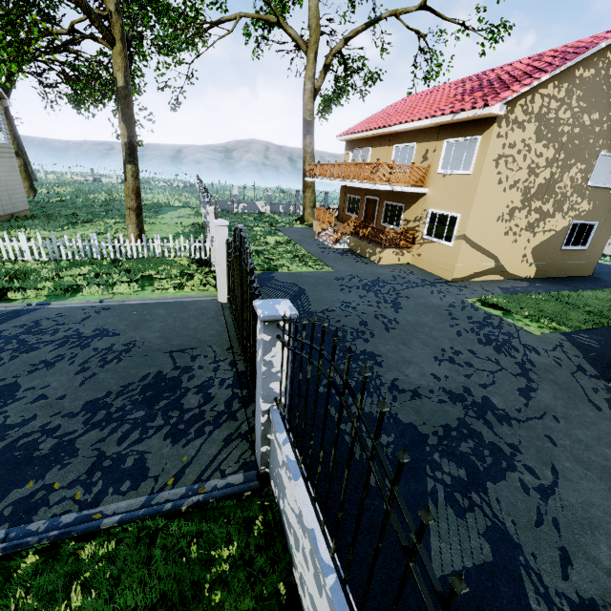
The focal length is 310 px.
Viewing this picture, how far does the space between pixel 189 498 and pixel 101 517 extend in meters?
0.99

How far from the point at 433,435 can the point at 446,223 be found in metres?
11.5

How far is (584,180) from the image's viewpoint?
14148 mm

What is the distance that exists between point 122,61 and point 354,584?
17.3m

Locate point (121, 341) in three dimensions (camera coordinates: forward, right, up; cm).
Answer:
(718, -432, -84)

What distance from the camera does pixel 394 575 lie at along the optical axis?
3340 mm

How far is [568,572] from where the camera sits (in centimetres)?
349

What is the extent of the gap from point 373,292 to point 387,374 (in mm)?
5421

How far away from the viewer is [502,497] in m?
4.28

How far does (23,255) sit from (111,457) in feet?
39.0

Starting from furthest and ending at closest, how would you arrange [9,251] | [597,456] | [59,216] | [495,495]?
1. [59,216]
2. [9,251]
3. [597,456]
4. [495,495]

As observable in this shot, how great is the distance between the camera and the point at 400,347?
8008mm

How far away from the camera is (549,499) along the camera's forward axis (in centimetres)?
430

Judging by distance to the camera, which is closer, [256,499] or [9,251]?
[256,499]

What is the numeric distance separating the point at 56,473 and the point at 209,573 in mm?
2581

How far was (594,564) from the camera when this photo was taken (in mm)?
3584

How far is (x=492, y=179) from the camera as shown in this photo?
40.8 ft

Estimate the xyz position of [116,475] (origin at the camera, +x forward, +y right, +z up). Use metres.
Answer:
(4.12, -2.54, -2.30)

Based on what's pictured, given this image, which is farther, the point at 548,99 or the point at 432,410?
the point at 548,99

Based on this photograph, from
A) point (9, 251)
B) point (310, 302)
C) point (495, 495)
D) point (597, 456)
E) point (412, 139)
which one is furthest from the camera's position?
point (412, 139)

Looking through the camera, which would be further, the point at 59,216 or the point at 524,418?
the point at 59,216

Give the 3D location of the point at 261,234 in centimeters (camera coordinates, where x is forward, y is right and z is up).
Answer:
(2058, -299, 479)

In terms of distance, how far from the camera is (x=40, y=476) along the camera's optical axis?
13.2 ft
